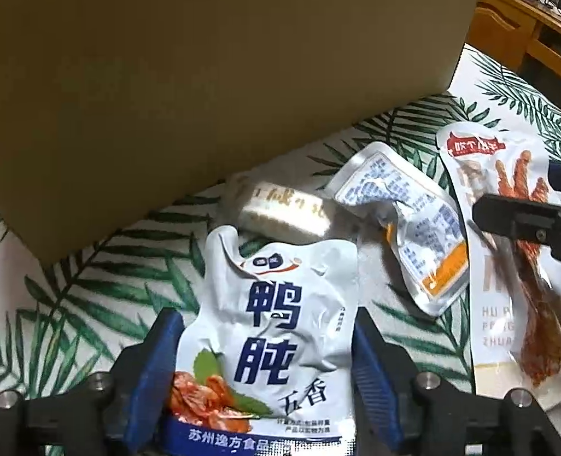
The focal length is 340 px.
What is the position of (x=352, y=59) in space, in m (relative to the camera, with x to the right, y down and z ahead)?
(0.038, -0.085, 0.153)

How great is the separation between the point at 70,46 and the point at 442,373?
17.4cm

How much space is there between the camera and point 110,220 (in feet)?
0.46

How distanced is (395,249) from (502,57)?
1.36 metres

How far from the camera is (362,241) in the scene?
0.15 m

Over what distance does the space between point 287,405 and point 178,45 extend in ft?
0.42

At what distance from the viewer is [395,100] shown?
20.6 centimetres

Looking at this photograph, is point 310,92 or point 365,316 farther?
point 310,92

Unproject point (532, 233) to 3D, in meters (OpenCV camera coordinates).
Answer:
(0.108, 0.002, 0.115)

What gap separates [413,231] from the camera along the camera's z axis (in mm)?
138

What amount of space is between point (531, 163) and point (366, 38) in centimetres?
12.7

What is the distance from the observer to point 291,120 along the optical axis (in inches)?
6.47

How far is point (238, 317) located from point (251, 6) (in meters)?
0.11

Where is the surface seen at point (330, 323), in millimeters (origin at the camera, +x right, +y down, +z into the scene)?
(17, 32, 109)

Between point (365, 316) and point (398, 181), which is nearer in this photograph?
point (365, 316)

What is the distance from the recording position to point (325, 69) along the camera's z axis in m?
0.15

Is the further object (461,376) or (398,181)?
(398,181)

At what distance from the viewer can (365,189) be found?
14.4cm

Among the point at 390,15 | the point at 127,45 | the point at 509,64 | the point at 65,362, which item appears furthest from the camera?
the point at 509,64

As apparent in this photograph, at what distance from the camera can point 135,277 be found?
13.4 centimetres

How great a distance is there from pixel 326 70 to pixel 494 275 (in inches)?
4.96

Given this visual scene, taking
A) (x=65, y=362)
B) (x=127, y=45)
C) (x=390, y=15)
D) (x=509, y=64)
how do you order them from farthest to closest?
1. (x=509, y=64)
2. (x=390, y=15)
3. (x=65, y=362)
4. (x=127, y=45)

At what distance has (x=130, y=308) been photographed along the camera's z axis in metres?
0.13
